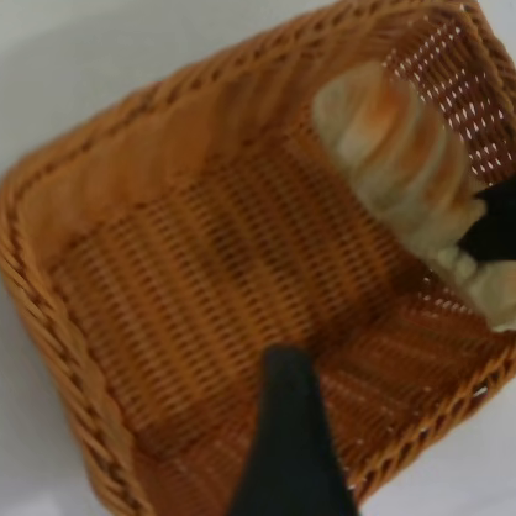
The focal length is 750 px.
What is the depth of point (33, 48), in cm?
40.7
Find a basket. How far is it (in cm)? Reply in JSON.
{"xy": [184, 235], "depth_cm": 41.0}
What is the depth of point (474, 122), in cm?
41.7
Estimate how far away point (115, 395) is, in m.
0.383
